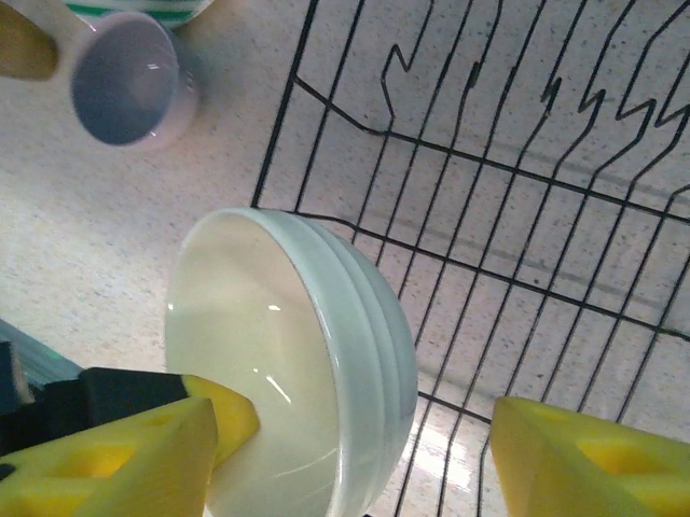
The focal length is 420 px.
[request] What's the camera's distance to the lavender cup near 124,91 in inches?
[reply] 15.8
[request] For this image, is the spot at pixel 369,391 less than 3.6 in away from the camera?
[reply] no
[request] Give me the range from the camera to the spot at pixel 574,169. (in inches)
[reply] 12.6
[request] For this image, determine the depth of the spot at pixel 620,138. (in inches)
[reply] 12.2
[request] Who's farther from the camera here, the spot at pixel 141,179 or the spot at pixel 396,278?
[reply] spot at pixel 141,179
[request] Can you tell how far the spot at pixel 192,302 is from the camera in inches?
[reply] 7.4
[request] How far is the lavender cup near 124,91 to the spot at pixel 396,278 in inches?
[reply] 12.4
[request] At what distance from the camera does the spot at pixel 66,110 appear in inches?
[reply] 17.8
